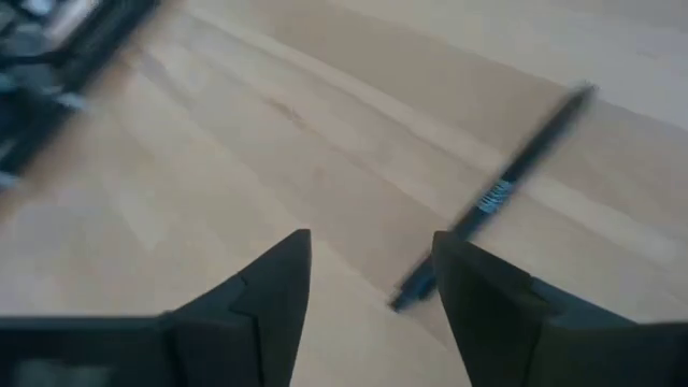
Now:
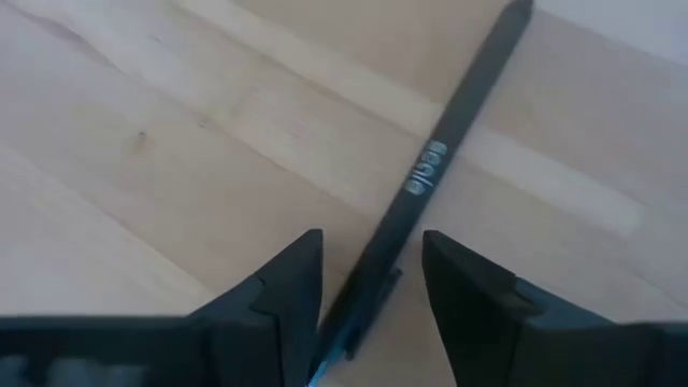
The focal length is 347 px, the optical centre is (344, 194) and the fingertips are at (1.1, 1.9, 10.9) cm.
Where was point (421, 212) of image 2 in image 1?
[489, 225]
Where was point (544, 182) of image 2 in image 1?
[586, 215]
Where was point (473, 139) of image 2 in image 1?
[535, 181]
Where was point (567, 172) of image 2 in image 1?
[605, 210]
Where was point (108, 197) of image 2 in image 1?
[297, 207]
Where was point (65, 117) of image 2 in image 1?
[279, 161]
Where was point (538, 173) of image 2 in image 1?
[581, 208]
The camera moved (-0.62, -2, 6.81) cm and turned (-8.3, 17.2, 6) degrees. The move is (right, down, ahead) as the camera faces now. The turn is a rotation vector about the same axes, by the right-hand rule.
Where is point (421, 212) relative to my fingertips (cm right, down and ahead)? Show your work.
In image 1: (489, 225)
Lens distortion: small
Without the rotation = (489, 225) rotated by (8.3, -17.2, -6) degrees = (377, 165)
Shift in y = 165 - 212 = -47 px
Pixels from centre = 165 - 194 = -29 px
Depth = (focal length * move down - pixels from centre * move ahead) / shift = (347 * (-2) - (-29) * 6.81) / (-47) = (-694 - (-197.49)) / (-47) = -496.51 / (-47) = 10.6 cm
Right of the camera = (x - centre x) * depth / focal length = (421 - 344) * 10.6 / 347 = 2.4 cm
Down from the camera = (y - centre y) * depth / focal length = (212 - 194) * 10.6 / 347 = 0.5 cm
Offset = (right, down, depth) - fingertips = (2.4, 0.5, 10.6) - (1.1, 1.9, 10.9) = (1.3, -1.4, -0.3) cm
Is that point where the fingertips would close? maybe
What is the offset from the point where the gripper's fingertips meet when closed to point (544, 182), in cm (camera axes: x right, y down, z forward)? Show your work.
In image 1: (586, 215)
Lens distortion: small
Without the rotation = (586, 215) rotated by (8.3, -17.2, -6) degrees = (454, 148)
Shift in x = 454 - 544 = -90 px
Pixels from centre = 454 - 344 = 110 px
Depth = (focal length * move right - pixels from centre * move ahead) / shift = (347 * (-0.62) - 110 * 6.81) / (-90) = (-215.14 - 749.1) / (-90) = -964.24 / (-90) = 10.7 cm
Right of the camera = (x - centre x) * depth / focal length = (544 - 344) * 10.7 / 347 = 6.2 cm
Down from the camera = (y - centre y) * depth / focal length = (182 - 194) * 10.7 / 347 = -0.4 cm
Offset = (right, down, depth) - fingertips = (6.2, -0.4, 10.7) - (1.1, 1.9, 10.9) = (5.1, -2.3, -0.2) cm
Is that point where the fingertips would close? no
